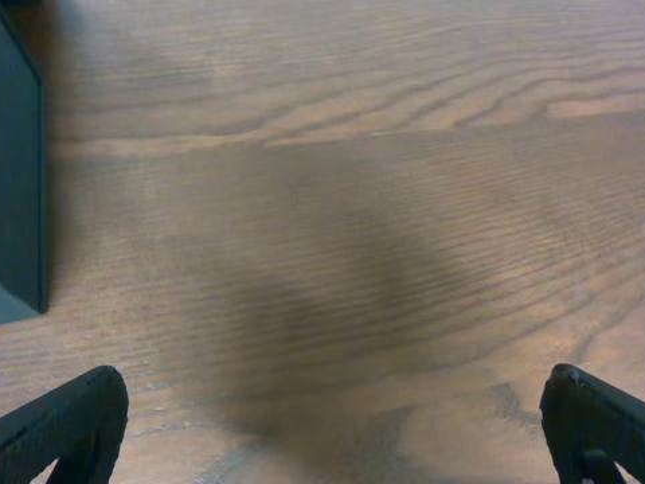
estimated depth of the spot at (136, 426) = 0.207 metres
the spot at (286, 242) z-depth = 0.262 metres
the spot at (286, 242) → the spot at (389, 429) length = 0.117 metres
range to the spot at (389, 429) = 0.217 metres
the spot at (30, 278) to the spot at (203, 113) dist = 0.150 metres
distance camera to the spot at (634, 148) = 0.332 metres
d(the spot at (634, 148), the spot at (394, 281)) = 0.234 metres
